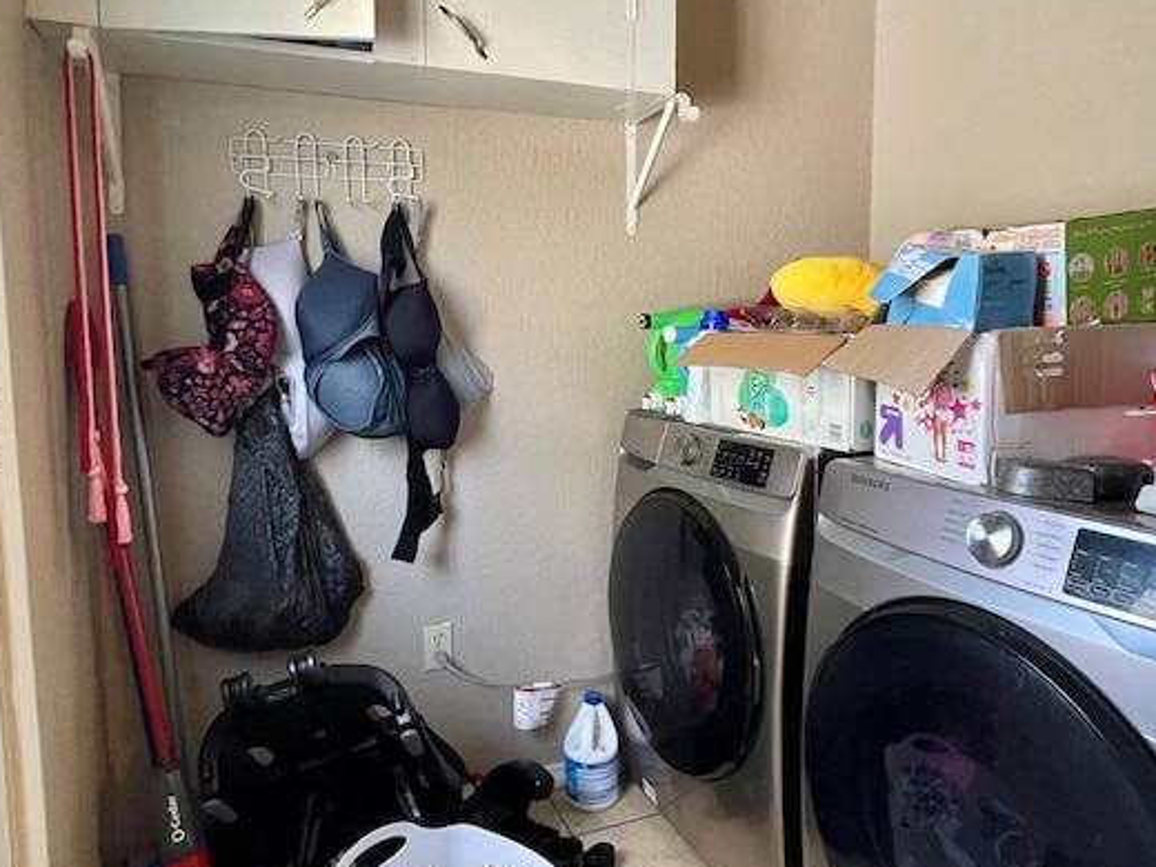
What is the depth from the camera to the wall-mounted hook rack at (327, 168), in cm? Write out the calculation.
Edge pixels: (228, 162), (425, 174)
Real span parallel to the image plane: about 39.9 cm
Span in pixels = sqrt((425 - 228)^2 + (174 - 162)^2) = 197 px
Focal length: about 730 px
Distance from the camera = focal length * real span / span in pixels = 730 * 39.9 / 197 = 147.9 cm
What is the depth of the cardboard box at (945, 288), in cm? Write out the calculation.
Edge pixels: (874, 283), (1037, 295)
Real span parallel to the image plane: about 21.8 cm
Span in pixels = sqrt((1037 - 874)^2 + (295 - 283)^2) = 163 px
Distance from the camera = focal length * real span / span in pixels = 730 * 21.8 / 163 = 97.6 cm
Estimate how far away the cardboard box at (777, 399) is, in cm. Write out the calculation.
Edge pixels: (684, 396), (874, 396)
Real span parallel to the image plane: about 30.9 cm
Span in pixels = 874 - 684 = 190 px
Distance from the camera = focal length * real span / span in pixels = 730 * 30.9 / 190 = 118.7 cm
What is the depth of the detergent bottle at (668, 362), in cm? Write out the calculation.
Edge pixels: (673, 310), (673, 402)
Real span parallel to the image plane: about 19.8 cm
Span in pixels = 402 - 310 = 92 px
Distance from the camera = focal length * real span / span in pixels = 730 * 19.8 / 92 = 157.1 cm
